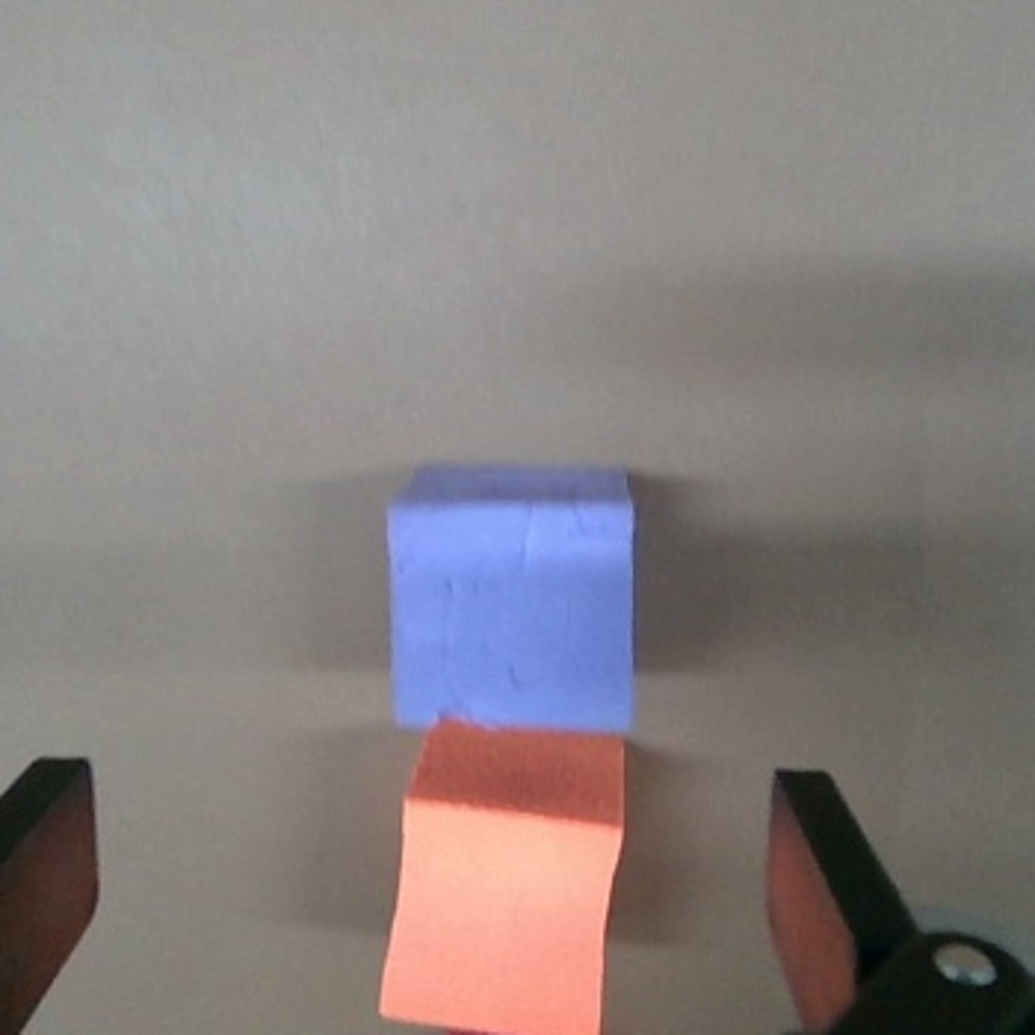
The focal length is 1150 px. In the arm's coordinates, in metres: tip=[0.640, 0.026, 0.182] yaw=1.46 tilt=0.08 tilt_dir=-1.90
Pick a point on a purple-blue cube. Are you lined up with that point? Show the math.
Purple-blue cube: at (513, 557)
Spot straight below the gripper: (506, 610)
Offset right in the image ≈ 0.002 m
Offset up in the image ≈ 0.013 m
Image right, in the arm's axes = (cos(yaw), sin(yaw)) = (cos(1.46), sin(1.46)) = (0.111, 0.994)
Image up, in the arm's axes = (-sin(yaw), cos(yaw)) = (-0.994, 0.111)
Move = offset right × image right + offset up × image up = 0.002 × (0.111, 0.994) + 0.013 × (-0.994, 0.111) = (-0.013, 0.003) m
Target = tip + move = (0.640, 0.026) + (-0.013, 0.003) = (0.627, 0.029) m
Length of the move = √((-0.013)² + 0.003²) = 0.013 m
Lined up (within 0.02 m)? 0.013 < 0.02, so yes
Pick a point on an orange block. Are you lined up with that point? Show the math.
Orange block: at (513, 808)
Spot straight below the gripper: (506, 610)
Offset right in the image ≈ 0.001 m
Offset up in the image ≈ -0.053 m
Image right, in the arm's axes = (cos(yaw), sin(yaw)) = (cos(1.46), sin(1.46)) = (0.111, 0.994)
Image up, in the arm's axes = (-sin(yaw), cos(yaw)) = (-0.994, 0.111)
Move = offset right × image right + offset up × image up = 0.001 × (0.111, 0.994) + (-0.053) × (-0.994, 0.111) = (0.053, -0.005) m
Target = tip + move = (0.640, 0.026) + (0.053, -0.005) = (0.693, 0.021) m
Length of the move = √(0.053² + (-0.005)²) = 0.053 m
Lined up (within 0.02 m)? 0.053 ≥ 0.02, so no
